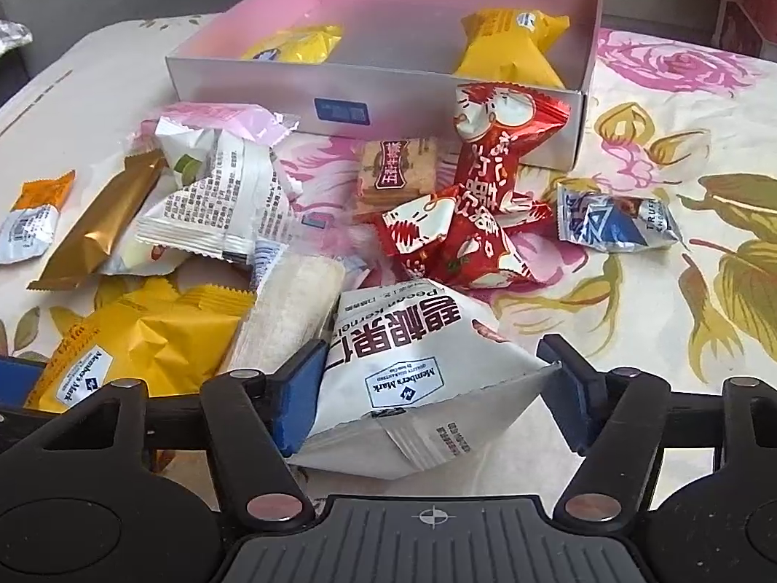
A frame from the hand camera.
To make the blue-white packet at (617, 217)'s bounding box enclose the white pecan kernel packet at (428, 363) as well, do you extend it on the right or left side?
left

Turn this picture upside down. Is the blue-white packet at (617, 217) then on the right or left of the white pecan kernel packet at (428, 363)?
left

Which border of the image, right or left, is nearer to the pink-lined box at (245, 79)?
left

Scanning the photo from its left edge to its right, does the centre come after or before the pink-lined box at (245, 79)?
after

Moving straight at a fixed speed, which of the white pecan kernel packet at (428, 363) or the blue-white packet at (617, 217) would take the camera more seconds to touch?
the blue-white packet

